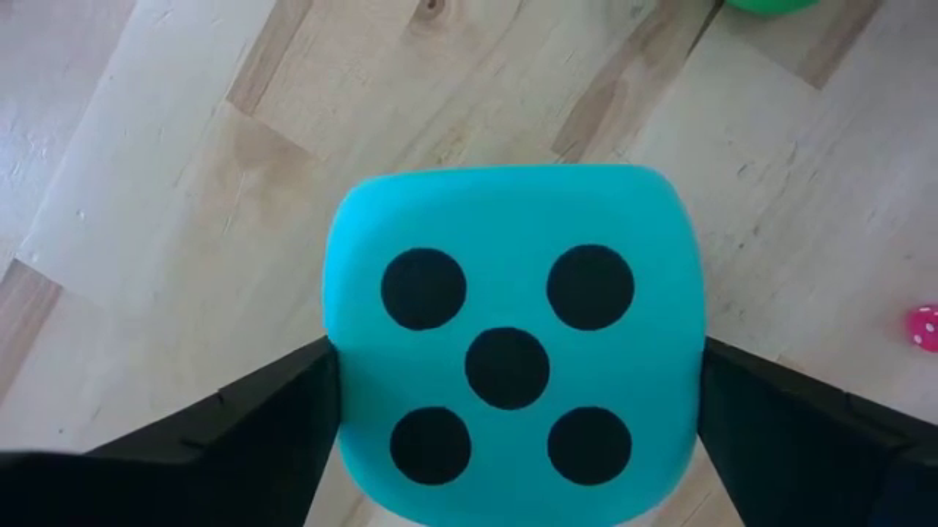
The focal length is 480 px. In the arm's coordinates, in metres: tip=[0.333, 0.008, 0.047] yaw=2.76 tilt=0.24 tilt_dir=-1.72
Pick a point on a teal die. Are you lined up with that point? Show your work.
Teal die: at (512, 379)
Spot straight below the gripper: (517, 350)
Error right in the image ≈ -0.001 m
Error up in the image ≈ -0.002 m
Image right, in the arm's axes = (cos(yaw), sin(yaw)) = (cos(2.76), sin(2.76)) = (-0.928, 0.372)
Image up, in the arm's axes = (-sin(yaw), cos(yaw)) = (-0.372, -0.928)
Move = error right · image right + error up · image up = -0.001 · (-0.928, 0.372) + (-0.002) · (-0.372, -0.928) = (0.002, 0.001) m
Target = tip + move = (0.333, 0.008) + (0.002, 0.001) = (0.335, 0.009) m
Distance to move = √(0.002² + 0.001²) = 0.002 m
Lined up (within 0.02 m)? 0.002 < 0.02, so yes
